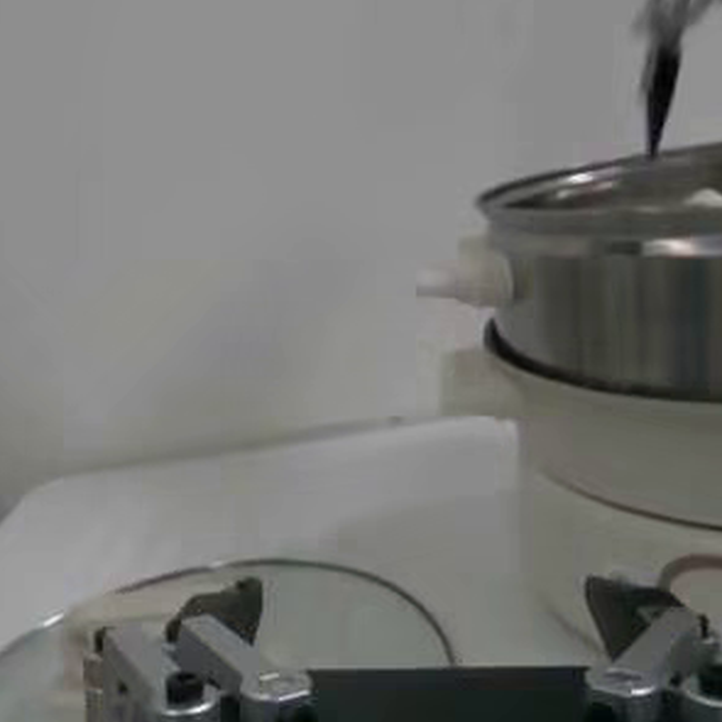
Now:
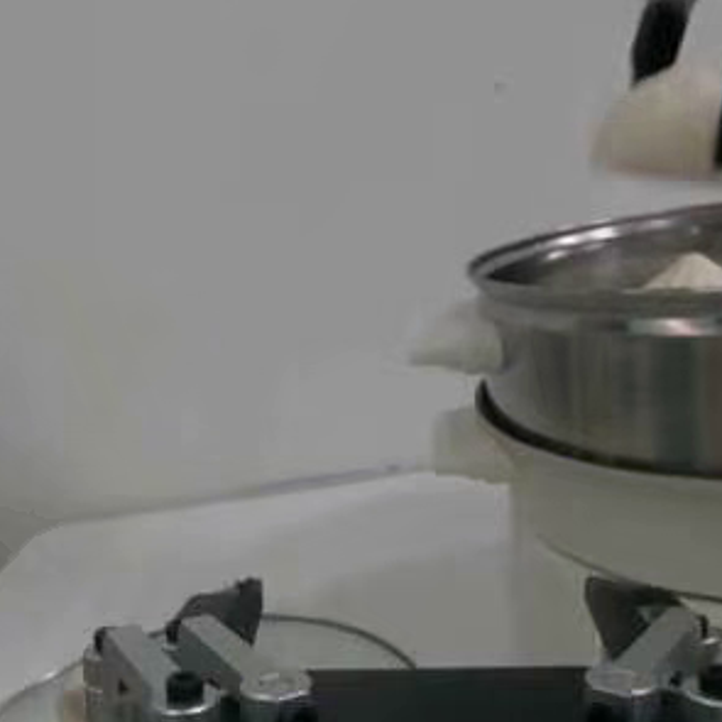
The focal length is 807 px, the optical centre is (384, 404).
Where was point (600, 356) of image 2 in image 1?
[613, 280]
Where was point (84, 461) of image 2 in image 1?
[86, 412]
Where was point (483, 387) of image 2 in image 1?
[492, 326]
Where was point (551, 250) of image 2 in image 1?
[562, 189]
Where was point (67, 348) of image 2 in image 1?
[67, 298]
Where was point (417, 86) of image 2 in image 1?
[421, 24]
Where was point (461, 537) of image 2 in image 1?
[466, 484]
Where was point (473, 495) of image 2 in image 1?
[478, 444]
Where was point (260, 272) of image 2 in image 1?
[262, 219]
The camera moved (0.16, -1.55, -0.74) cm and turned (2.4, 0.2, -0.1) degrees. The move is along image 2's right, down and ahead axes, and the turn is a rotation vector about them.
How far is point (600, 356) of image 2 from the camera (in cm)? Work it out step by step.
In image 1: (613, 280)
Lens distortion: small
Corrected for the turn = (613, 280) rotated by (-2.4, -0.2, 0.1) degrees = (609, 315)
Disparity in y = 315 − 356 = -41 px
Pixels from centre = 315 − 404 = -89 px
Depth = (focal length × move down − pixels from centre × move ahead) ÷ disparity = (807 × (-1.55) − (-89) × (-0.74)) ÷ (-41) = (-1250.85 − 65.86) ÷ (-41) = -1316.71 ÷ (-41) = 32.1 cm
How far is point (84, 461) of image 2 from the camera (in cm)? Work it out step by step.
In image 1: (86, 412)
Lens distortion: small
Corrected for the turn = (86, 412) rotated by (-2.4, -0.2, 0.1) degrees = (82, 445)
Disparity in y = 445 − 461 = -16 px
Pixels from centre = 445 − 404 = 41 px
Depth = (focal length × move down − pixels from centre × move ahead) ÷ disparity = (807 × (-1.55) − 41 × (-0.74)) ÷ (-16) = (-1250.85 − (-30.34)) ÷ (-16) = -1220.51 ÷ (-16) = 76.3 cm
